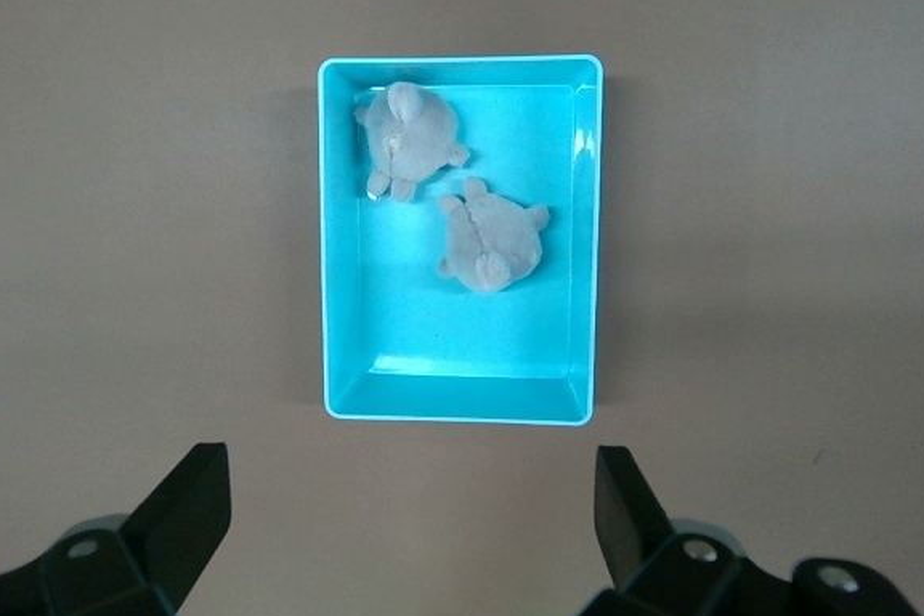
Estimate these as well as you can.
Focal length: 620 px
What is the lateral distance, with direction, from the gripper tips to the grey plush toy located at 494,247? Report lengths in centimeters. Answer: right by 5.0 centimeters
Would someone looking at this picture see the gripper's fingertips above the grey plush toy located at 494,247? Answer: no
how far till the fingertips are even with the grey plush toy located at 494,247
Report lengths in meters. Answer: 0.416 meters
